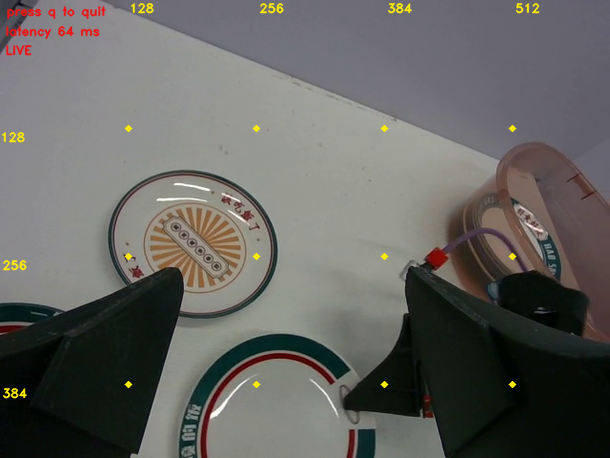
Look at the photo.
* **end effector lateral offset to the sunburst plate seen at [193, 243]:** 13.5 cm left
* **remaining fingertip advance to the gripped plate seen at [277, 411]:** 2.4 cm
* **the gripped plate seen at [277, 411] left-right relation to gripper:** Left
